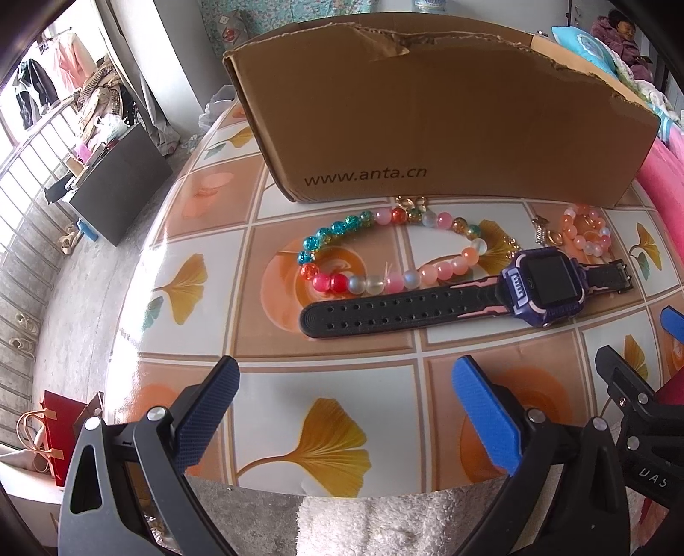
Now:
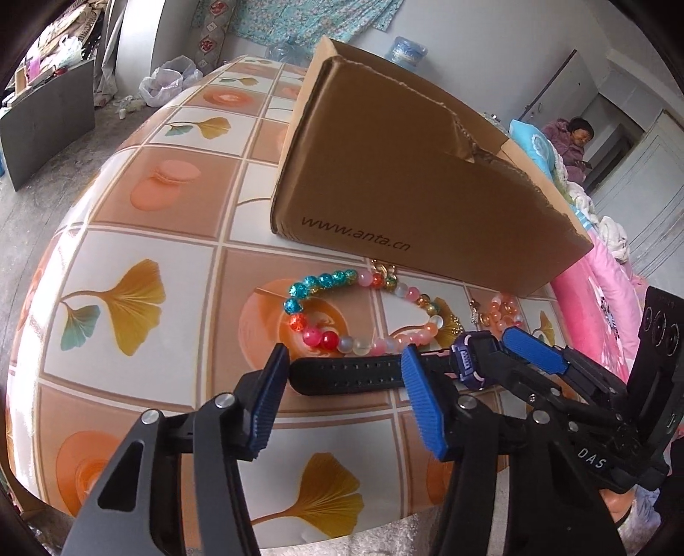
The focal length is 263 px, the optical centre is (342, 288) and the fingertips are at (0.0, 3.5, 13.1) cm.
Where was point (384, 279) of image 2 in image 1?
[404, 212]
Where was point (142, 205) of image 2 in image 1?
[190, 216]
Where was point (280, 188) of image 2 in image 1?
[269, 162]
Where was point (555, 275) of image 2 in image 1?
[634, 170]
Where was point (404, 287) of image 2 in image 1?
[432, 215]
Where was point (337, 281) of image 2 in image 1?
[349, 225]
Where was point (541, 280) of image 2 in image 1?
[623, 182]
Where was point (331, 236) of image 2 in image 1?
[340, 186]
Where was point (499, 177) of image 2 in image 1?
[461, 53]
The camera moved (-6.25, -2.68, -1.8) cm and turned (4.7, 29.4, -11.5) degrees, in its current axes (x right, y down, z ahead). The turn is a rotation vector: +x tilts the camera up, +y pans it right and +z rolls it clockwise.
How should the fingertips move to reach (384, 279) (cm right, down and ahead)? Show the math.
Match in image 1: (404, 212)
Lens distortion: small
With the camera's turn undone = (404, 212) rotated by (-4.7, -29.4, 11.5) degrees = (279, 235)
Shift in x = 279 - 384 = -105 px
Pixels from centre = 279 - 342 = -63 px
Depth = (focal length * move right - pixels from centre * move ahead) / shift = (263 * (-6.25) - (-63) * (-1.8)) / (-105) = (-1643.75 - 113.4) / (-105) = -1757.15 / (-105) = 16.7 cm
Right of the camera = (x - centre x) * depth / focal length = (384 - 342) * 16.7 / 263 = 2.7 cm
Down from the camera = (y - centre y) * depth / focal length = (279 - 288) * 16.7 / 263 = -0.6 cm
From the fingertips = (right, down, depth) - fingertips = (2.7, -0.6, 16.7) - (0.0, 3.5, 13.1) = (2.7, -4.1, 3.6) cm
If I closed now, would that point be between the fingertips? no
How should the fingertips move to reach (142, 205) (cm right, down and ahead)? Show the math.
Match in image 1: (190, 216)
Lens distortion: too large to triangulate
Depth: about 13.3 cm
Right of the camera: about -13.5 cm
Down from the camera: about -5.6 cm
From the fingertips = (right, down, depth) - fingertips = (-13.5, -5.6, 13.3) - (0.0, 3.5, 13.1) = (-13.5, -9.1, 0.2) cm
If I closed now, would that point be between the fingertips? no
